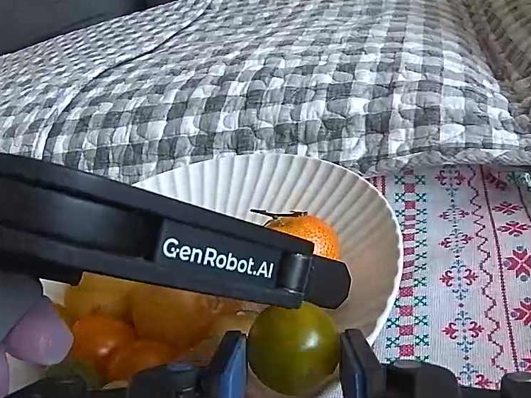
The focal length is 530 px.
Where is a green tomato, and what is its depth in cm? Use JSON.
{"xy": [294, 345], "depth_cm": 13.7}
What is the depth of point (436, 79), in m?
0.333
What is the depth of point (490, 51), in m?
0.464
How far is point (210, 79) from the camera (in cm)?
39.8
